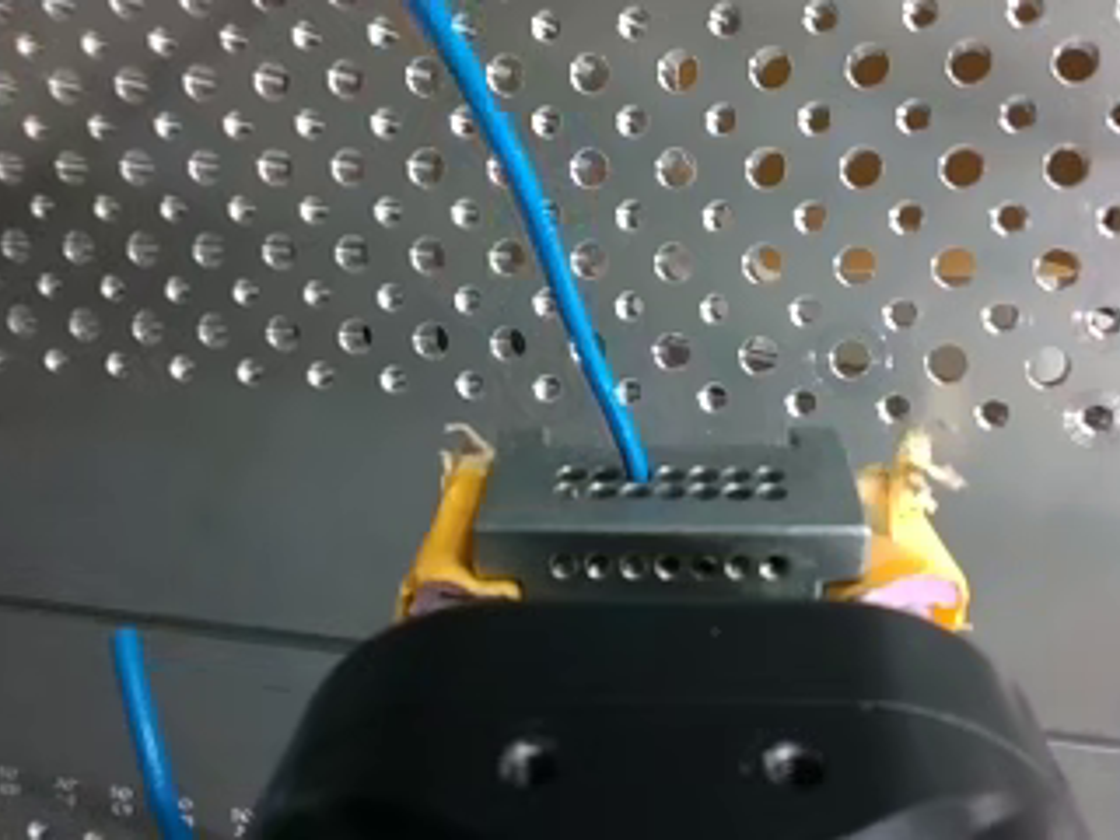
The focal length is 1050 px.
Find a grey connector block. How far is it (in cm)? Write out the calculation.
Pixel: (743, 526)
Edges: (481, 514), (862, 514)
Apparent size = 862 − 481 = 381 px
Real size ≈ 4.3 cm
Depth = focal length × real size / apparent size = 1050 × 4.3 / 381 = 11.9 cm
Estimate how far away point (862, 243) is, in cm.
22.3
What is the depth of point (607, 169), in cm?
23.4
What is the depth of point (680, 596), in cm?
11.8
